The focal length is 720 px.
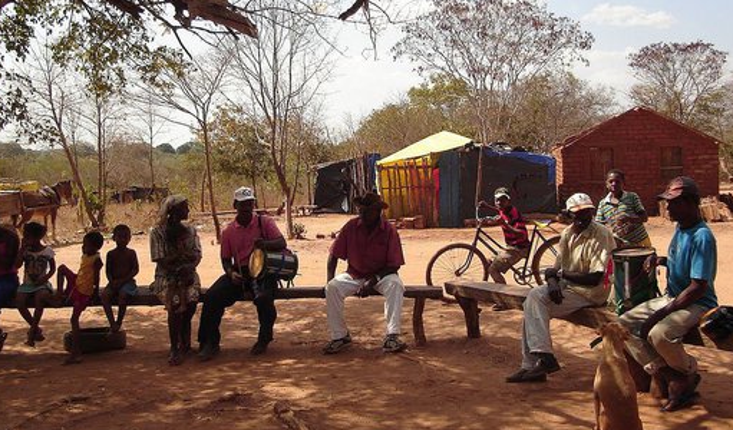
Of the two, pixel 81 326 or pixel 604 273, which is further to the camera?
pixel 81 326

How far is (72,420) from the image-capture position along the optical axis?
4.66m

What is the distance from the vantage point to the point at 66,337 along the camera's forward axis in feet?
21.3

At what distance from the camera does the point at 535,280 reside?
919cm

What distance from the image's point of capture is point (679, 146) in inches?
842

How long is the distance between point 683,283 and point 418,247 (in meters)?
11.5

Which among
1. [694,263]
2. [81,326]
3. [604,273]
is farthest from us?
[81,326]

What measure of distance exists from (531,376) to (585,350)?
1274mm

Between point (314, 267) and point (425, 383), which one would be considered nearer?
point (425, 383)

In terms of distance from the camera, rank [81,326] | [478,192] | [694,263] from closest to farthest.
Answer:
[694,263], [81,326], [478,192]

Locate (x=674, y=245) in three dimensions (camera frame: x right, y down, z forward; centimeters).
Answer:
(186, 19, 437)

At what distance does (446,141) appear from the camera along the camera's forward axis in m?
22.1

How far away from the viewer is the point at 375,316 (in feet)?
26.0

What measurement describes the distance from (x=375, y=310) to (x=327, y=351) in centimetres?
206

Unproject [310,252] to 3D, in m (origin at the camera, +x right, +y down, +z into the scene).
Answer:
(-1.18, 0.80, 15.10)

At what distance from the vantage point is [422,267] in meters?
12.2

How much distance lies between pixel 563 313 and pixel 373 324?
107 inches

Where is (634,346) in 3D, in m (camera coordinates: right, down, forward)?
(1.68, 0.82, 4.54)

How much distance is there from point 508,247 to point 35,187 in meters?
16.9

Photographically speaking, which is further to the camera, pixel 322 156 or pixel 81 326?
pixel 322 156

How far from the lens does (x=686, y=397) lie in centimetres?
445

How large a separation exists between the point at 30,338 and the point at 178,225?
200cm

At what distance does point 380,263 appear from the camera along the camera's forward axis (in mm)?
6465
